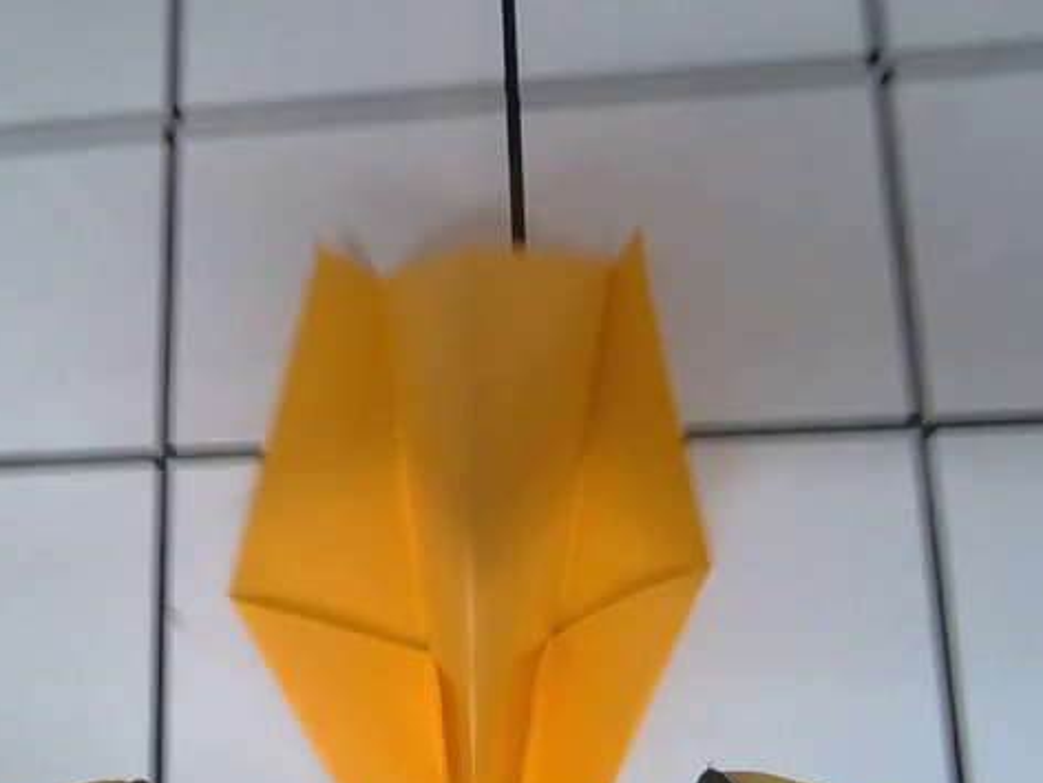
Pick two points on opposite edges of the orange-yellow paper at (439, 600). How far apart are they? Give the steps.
Actual span ≈ 10.0 cm
Edges: (243, 549), (666, 660)
Apparent span = √((666 - 243)² + (660 - 549)²) = 437 px
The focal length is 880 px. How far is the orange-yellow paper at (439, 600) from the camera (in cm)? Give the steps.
Distance from the camera = focal length × actual span / apparent span = 880 × 10.0 / 437 = 20.1 cm
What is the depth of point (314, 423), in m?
0.223
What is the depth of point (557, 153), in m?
0.241
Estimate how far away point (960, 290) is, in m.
0.224
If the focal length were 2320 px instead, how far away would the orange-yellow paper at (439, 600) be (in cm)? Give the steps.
Distance from the camera = focal length × actual span / apparent span = 2320 × 10.0 / 437 = 53.1 cm
